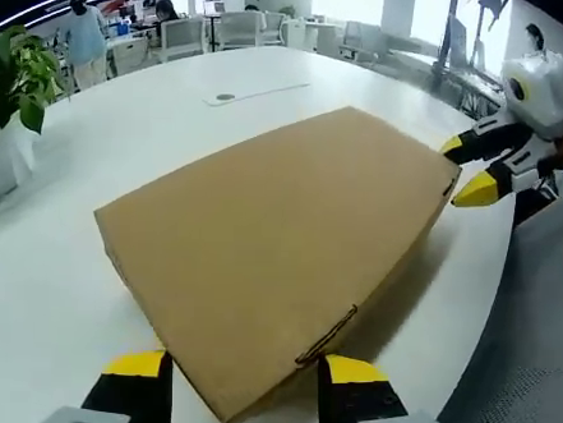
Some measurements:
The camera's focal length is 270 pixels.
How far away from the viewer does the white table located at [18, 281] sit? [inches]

7.4 in from the camera.

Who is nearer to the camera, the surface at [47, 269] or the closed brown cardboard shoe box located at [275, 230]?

Going with the closed brown cardboard shoe box located at [275, 230].

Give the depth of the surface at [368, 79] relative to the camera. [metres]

Approximately 0.780 m.

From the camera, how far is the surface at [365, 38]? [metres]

That's 3.564 m.

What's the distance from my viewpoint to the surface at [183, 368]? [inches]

3.5 in.

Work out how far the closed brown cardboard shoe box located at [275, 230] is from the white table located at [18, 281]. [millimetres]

Roughly 303 mm.

